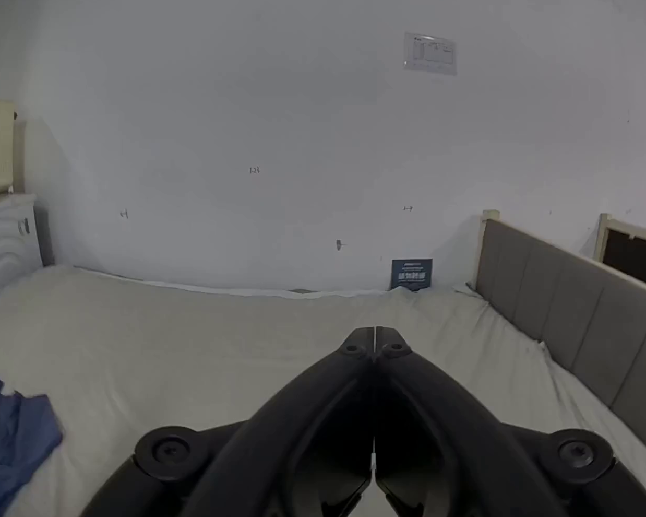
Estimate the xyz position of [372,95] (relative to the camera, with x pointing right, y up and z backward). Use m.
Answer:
(0.176, 0.617, -1.001)

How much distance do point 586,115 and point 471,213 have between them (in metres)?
0.870

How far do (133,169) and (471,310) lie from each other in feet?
4.867

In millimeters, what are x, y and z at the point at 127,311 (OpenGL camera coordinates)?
(-683, -207, -903)

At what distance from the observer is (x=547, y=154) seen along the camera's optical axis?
3.410ft

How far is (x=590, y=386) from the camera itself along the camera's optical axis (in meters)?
0.461

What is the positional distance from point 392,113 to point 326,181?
373 mm

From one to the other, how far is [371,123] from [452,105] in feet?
1.151

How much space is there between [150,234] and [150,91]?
2.018ft

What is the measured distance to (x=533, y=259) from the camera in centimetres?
74.9

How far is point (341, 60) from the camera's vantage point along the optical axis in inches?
37.74

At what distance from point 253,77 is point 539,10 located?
1399mm

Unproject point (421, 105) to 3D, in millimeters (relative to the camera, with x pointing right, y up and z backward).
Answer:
(377, 595, -1005)

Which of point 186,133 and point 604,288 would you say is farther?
point 186,133

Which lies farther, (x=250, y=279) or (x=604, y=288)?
(x=250, y=279)

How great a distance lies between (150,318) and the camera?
88.8 cm

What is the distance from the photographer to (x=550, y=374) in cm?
56.0

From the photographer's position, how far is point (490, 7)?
82.2 centimetres

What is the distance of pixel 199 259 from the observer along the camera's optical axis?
4.053ft

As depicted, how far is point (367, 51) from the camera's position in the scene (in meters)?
0.941
